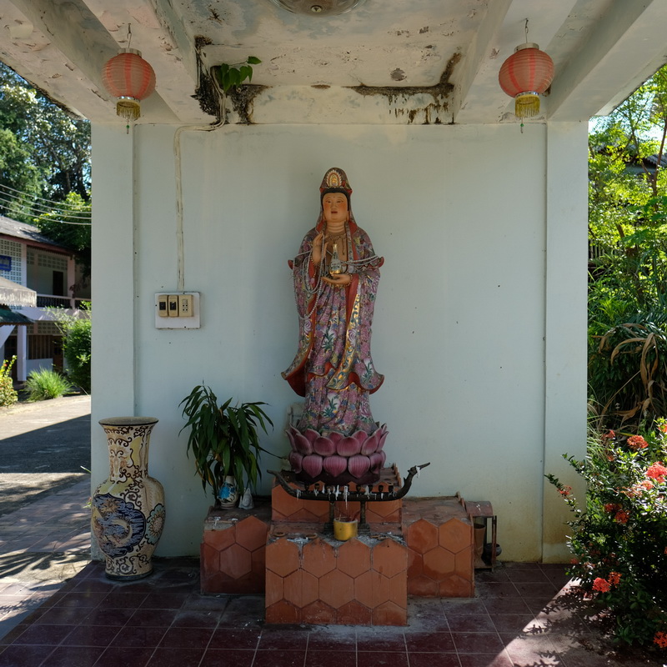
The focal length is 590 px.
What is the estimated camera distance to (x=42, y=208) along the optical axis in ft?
77.2

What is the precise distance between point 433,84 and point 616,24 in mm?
1392

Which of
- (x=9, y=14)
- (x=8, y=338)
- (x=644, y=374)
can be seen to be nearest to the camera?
(x=9, y=14)

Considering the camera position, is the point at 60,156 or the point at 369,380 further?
the point at 60,156

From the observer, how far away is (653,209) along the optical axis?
282 inches

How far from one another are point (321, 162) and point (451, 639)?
3245 mm

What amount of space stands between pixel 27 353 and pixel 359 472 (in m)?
18.6

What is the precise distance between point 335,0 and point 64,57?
1596mm

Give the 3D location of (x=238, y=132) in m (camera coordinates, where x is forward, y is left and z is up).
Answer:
(4.36, 0.70, 1.49)

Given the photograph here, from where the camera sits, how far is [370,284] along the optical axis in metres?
3.85

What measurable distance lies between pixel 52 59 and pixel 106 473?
109 inches

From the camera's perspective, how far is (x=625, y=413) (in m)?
5.60

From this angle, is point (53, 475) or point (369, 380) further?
point (53, 475)

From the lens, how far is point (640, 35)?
10.2 ft

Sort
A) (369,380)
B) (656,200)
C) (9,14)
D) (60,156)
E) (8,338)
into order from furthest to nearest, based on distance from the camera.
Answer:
(60,156) → (8,338) → (656,200) → (369,380) → (9,14)

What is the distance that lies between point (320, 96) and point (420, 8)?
114 cm

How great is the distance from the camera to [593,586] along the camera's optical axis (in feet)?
10.9

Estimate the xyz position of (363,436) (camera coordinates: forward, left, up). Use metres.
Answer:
(3.68, -0.19, -0.65)

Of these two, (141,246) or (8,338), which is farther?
(8,338)

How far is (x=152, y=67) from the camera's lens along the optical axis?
11.2 feet

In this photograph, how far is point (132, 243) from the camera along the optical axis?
14.1ft

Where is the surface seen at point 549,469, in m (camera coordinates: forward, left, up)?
(4.27, -1.57, -0.99)

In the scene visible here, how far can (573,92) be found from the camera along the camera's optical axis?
12.4 feet
